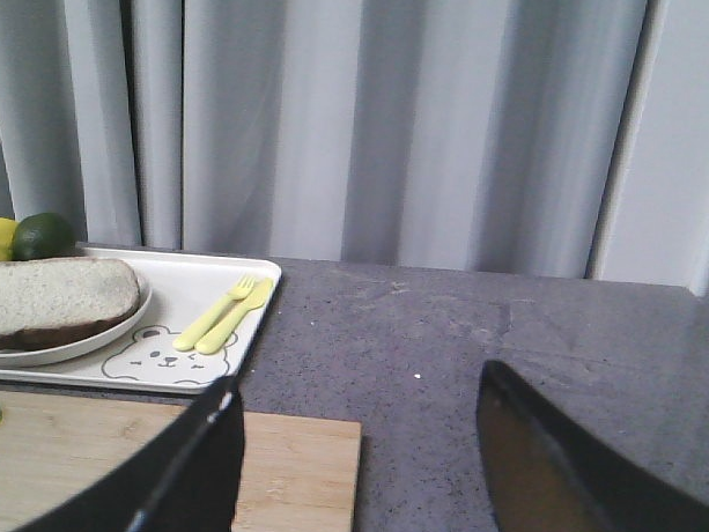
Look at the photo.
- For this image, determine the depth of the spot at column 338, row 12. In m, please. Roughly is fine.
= 0.66
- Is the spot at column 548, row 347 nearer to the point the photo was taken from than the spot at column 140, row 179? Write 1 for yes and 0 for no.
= 1
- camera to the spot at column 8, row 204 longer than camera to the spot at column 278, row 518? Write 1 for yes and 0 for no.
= 1
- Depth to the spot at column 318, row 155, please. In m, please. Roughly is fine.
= 0.74
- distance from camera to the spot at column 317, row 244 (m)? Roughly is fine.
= 0.79
